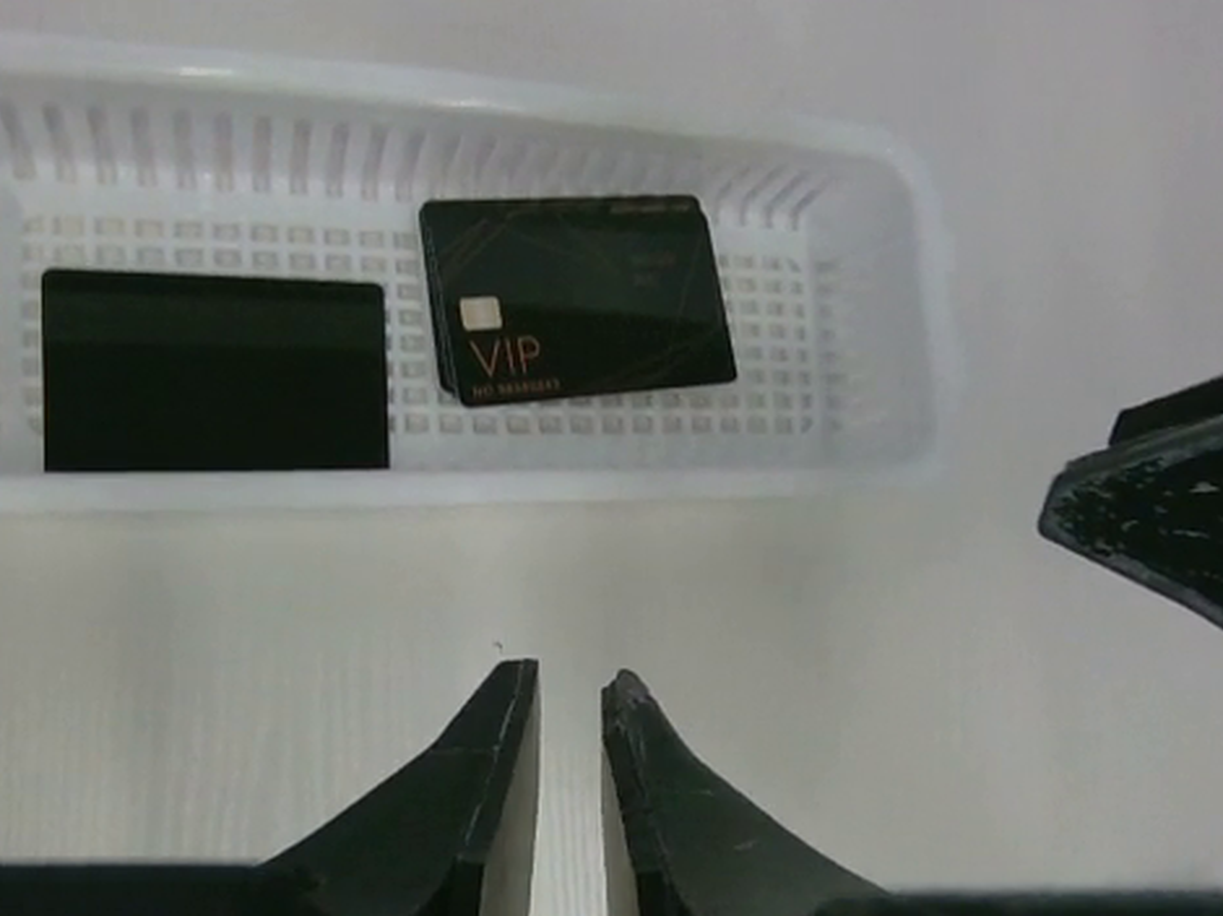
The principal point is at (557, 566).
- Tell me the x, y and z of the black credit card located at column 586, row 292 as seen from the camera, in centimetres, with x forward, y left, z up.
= (29.1, -0.8, 7.8)
